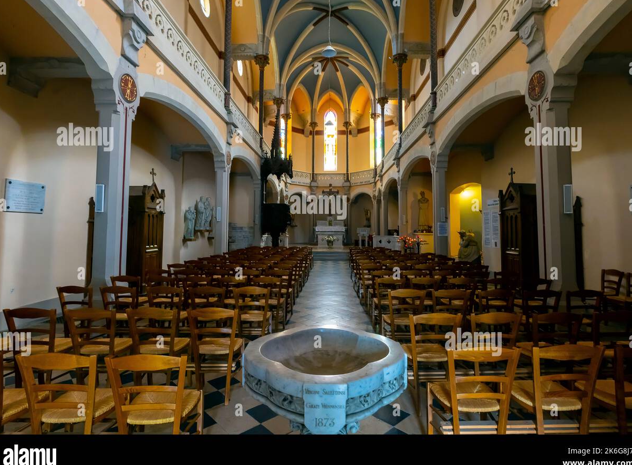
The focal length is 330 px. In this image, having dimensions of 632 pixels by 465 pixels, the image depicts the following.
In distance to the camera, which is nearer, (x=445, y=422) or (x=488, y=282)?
(x=445, y=422)

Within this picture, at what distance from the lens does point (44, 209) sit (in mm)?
5729

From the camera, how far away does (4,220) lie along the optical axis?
16.3 ft

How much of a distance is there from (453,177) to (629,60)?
721 cm

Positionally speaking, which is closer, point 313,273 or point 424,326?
point 424,326

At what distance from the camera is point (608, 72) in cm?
509

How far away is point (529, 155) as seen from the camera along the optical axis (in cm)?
770

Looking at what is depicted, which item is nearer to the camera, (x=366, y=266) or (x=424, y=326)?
(x=424, y=326)

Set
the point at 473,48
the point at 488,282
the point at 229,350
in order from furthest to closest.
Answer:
the point at 473,48
the point at 488,282
the point at 229,350

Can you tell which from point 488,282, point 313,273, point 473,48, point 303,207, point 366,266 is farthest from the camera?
point 303,207

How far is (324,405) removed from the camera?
1503 mm

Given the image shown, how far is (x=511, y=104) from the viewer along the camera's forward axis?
753cm

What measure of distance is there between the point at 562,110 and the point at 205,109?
7.59 m

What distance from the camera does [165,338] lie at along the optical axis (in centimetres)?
341

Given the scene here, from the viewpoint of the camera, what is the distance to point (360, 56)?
1888 centimetres

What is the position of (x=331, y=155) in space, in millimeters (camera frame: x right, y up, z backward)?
(1182, 5907, -25045)

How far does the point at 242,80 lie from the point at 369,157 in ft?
37.9

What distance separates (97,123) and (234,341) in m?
6.24

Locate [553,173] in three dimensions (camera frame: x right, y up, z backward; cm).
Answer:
(332, 82, -450)

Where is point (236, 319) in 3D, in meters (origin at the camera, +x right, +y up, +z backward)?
(-0.65, -0.71, -2.68)

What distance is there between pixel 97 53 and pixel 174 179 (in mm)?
6433

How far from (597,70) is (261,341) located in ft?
20.5

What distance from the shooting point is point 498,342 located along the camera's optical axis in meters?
2.37
